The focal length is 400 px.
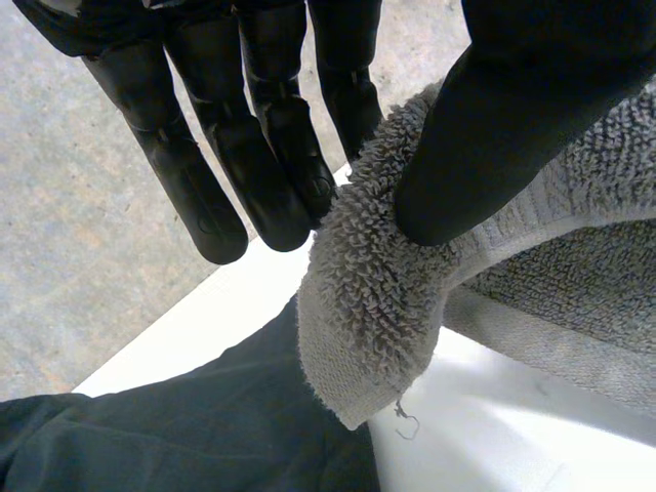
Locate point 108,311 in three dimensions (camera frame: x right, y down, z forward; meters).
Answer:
(-0.314, 0.088, 0.569)

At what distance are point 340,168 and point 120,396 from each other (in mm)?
495

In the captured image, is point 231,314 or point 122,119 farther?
point 122,119

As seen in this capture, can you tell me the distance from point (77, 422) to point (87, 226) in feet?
1.226

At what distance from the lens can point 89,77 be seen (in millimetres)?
519

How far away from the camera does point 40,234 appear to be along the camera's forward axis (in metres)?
0.521

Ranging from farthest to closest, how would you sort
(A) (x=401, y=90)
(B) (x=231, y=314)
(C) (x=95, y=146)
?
(A) (x=401, y=90) > (C) (x=95, y=146) > (B) (x=231, y=314)

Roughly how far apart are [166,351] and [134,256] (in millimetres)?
170

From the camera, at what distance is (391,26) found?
2.269 feet

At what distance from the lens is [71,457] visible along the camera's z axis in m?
0.205

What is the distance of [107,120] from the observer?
1.754 ft

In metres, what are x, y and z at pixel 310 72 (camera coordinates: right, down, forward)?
(-0.030, -0.284, 0.643)

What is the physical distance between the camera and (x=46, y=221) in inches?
20.55

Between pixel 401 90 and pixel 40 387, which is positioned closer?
pixel 40 387

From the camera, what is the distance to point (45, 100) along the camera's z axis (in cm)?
50.3

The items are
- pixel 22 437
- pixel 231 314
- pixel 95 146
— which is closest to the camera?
pixel 22 437

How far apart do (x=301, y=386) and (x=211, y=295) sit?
32.4 centimetres

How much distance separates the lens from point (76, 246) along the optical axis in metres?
0.541

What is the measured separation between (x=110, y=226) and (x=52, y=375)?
0.221 meters

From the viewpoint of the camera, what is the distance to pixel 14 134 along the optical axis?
0.495 meters

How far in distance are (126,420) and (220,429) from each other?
0.062 meters

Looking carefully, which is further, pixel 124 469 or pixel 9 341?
pixel 9 341

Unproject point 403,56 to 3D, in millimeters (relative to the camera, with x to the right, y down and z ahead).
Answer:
(132, -342, 711)
